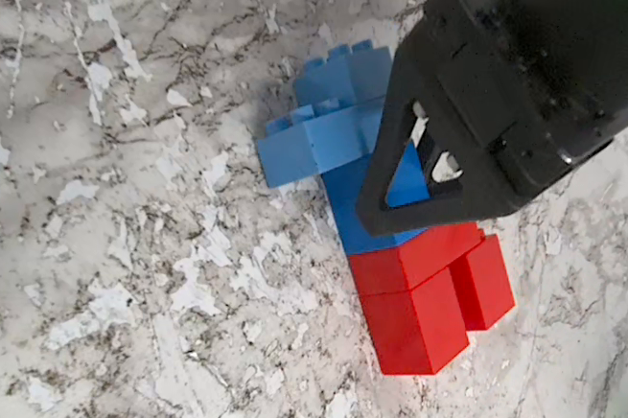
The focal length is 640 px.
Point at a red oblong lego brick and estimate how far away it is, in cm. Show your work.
Position in the image: (479, 271)
Opposite edges: (472, 248), (493, 325)
Size in the image = sqrt((493 - 472)^2 + (325 - 248)^2) = 80 px
Physical size: about 3.9 cm
Depth = focal length * physical size / size in the image = 640 * 3.9 / 80 = 31.2 cm
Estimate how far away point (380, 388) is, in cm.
31.3
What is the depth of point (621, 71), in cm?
18.9
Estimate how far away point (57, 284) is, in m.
0.207
